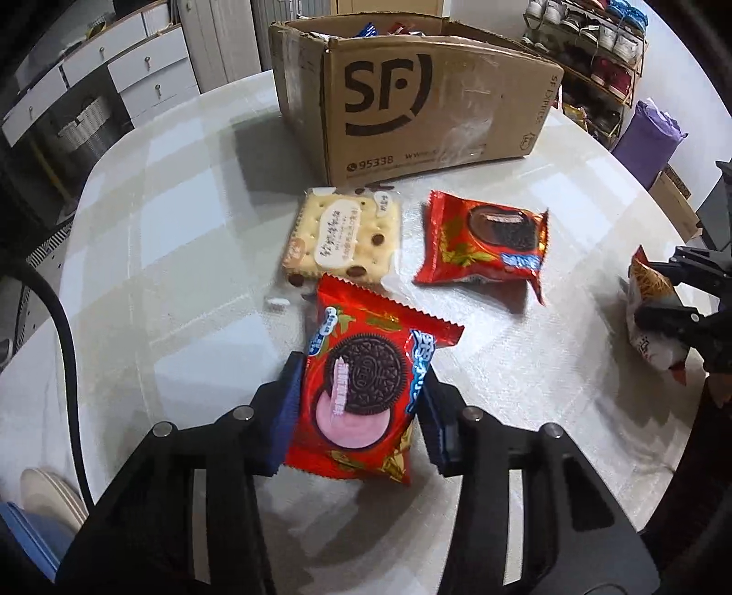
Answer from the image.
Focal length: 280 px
Operator: how far away is the open cardboard SF box at column 412, row 105 from the camera in this shot
Robot: 5.6 inches or so.
Operator: Need the closer of the round table at column 182, row 275 and the spot at column 357, row 117 to the camera.
Robot: The spot at column 357, row 117, by the look of it.
Operator: I need to know which of the red Oreo packet at column 366, row 388 and the spot at column 282, row 131 is farther from the camera.
Robot: The spot at column 282, row 131 lies farther out.
